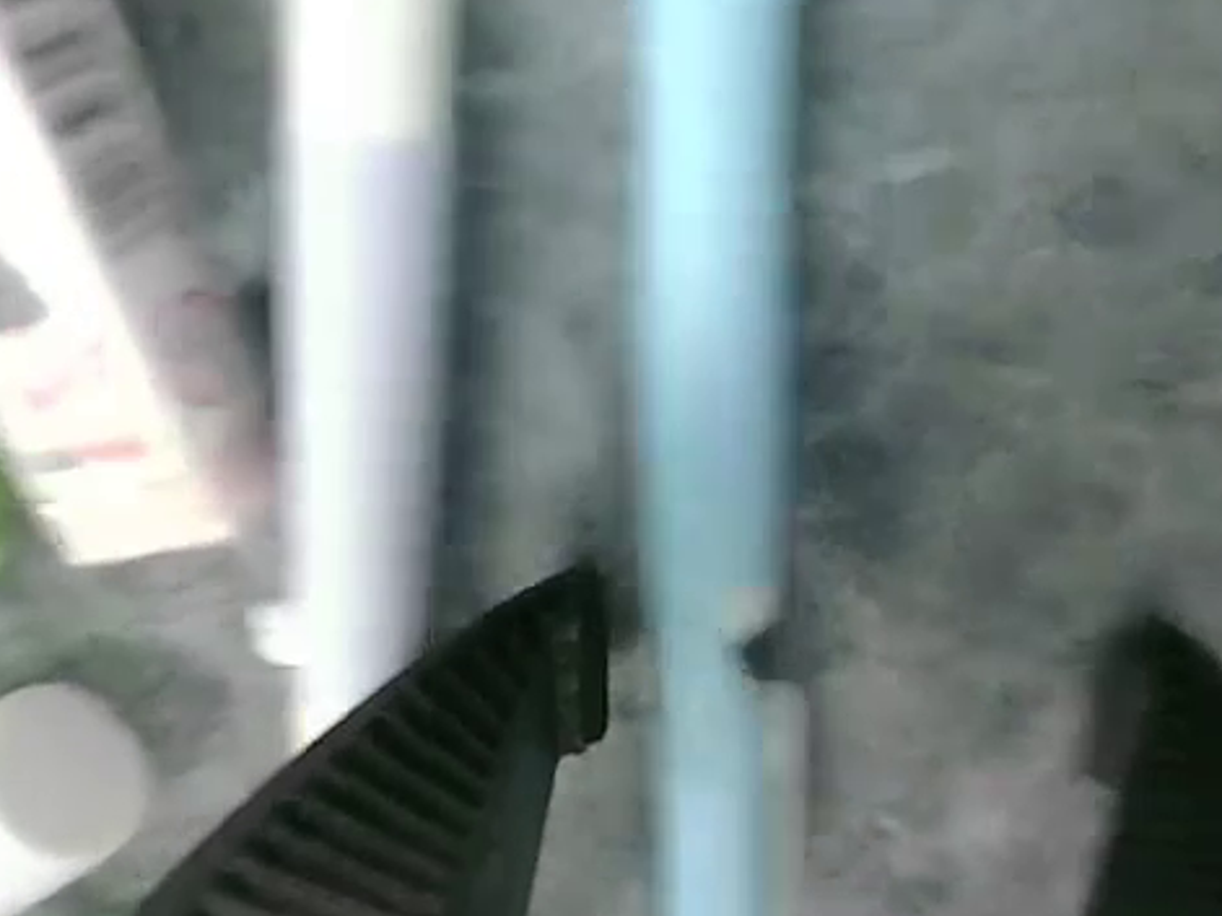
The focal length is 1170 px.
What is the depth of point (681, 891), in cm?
12.5
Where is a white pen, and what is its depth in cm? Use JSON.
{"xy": [361, 265], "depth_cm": 9.9}
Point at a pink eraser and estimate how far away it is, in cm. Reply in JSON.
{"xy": [6, 291], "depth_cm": 9.2}
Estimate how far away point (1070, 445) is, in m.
0.10
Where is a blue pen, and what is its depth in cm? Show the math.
Pixel: (706, 317)
Opposite edges: (636, 420), (792, 420)
Apparent size = 792 - 636 = 156 px
True size ~ 1.4 cm
Distance = focal length * true size / apparent size = 1170 * 1.4 / 156 = 10.5 cm
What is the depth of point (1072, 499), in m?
0.11
